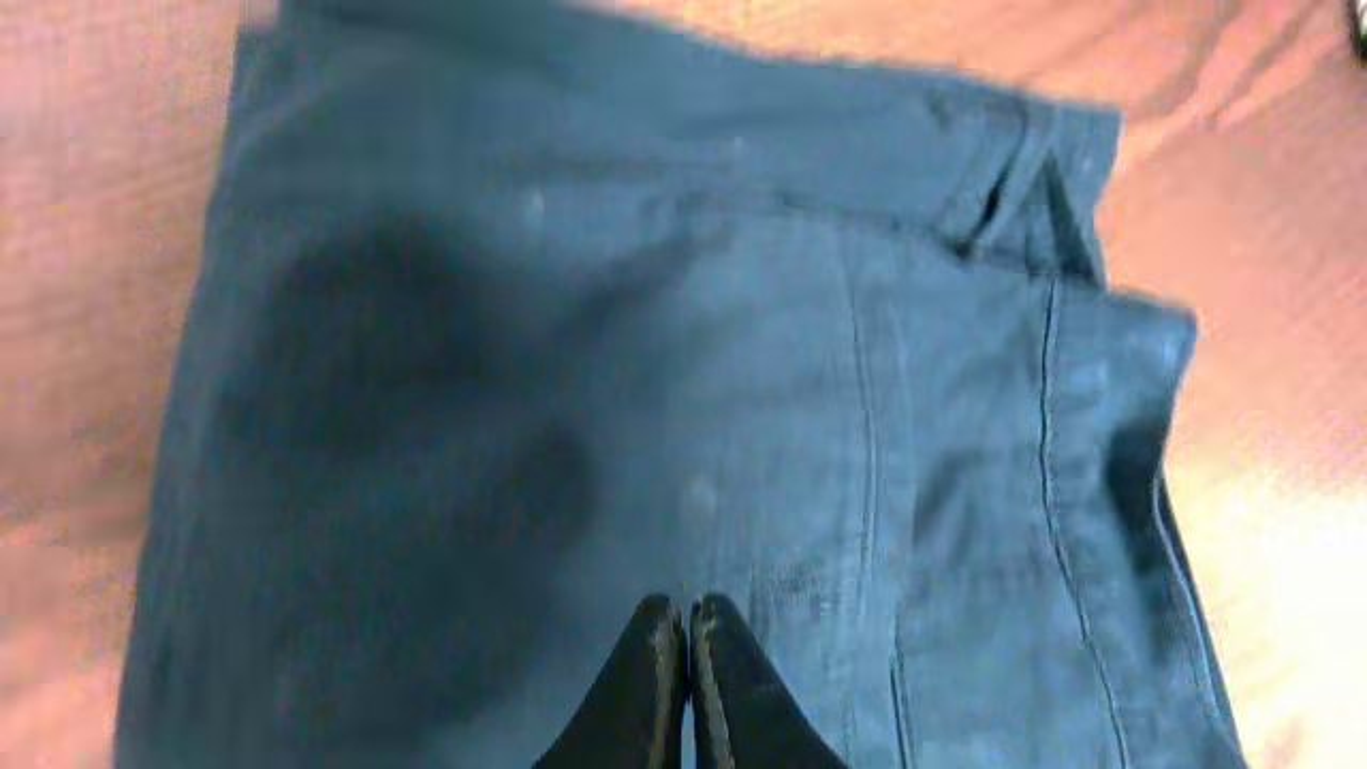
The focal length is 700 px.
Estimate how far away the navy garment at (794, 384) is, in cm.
20.8
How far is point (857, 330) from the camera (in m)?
0.216
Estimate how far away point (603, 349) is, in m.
0.190
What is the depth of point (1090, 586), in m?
0.216
